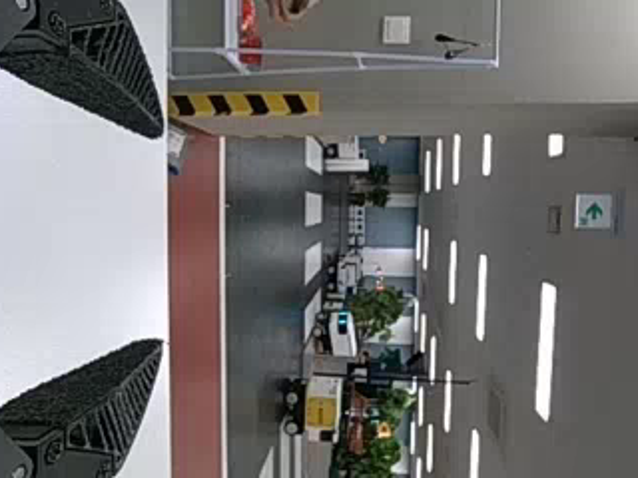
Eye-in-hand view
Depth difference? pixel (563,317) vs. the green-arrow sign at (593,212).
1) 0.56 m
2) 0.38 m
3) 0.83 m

3

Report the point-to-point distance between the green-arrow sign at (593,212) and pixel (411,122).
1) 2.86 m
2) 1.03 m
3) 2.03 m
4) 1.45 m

4

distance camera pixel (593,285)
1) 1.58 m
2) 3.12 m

2

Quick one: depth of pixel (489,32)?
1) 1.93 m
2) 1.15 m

1

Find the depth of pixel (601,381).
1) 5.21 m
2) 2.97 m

2

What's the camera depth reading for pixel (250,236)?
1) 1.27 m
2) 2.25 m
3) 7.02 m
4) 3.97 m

4

